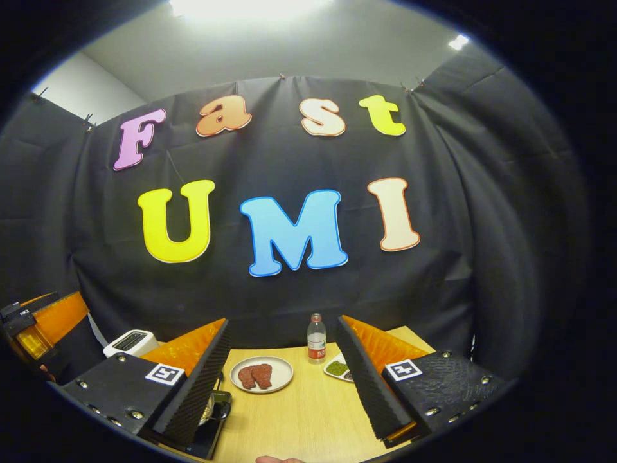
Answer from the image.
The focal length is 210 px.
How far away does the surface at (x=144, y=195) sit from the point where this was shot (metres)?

0.608

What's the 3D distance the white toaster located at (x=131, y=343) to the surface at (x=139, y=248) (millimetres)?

423

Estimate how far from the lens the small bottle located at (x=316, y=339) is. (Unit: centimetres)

56.3

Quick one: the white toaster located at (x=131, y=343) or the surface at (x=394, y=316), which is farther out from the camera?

surface at (x=394, y=316)

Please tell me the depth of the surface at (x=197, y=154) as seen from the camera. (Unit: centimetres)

67.4

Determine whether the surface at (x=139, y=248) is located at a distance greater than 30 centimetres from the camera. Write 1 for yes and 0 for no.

1

